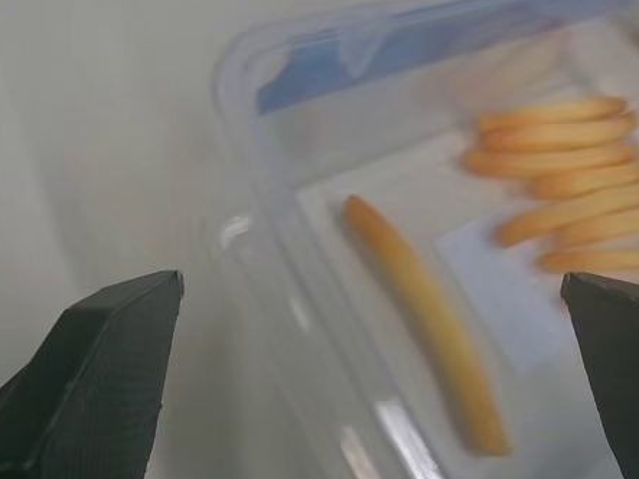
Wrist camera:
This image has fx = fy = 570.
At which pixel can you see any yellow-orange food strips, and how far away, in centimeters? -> (593,183), 19.3 centimetres
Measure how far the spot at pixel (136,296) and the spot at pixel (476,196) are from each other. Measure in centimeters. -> 12.7 centimetres.
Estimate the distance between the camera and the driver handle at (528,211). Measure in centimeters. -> No driver handle in view.
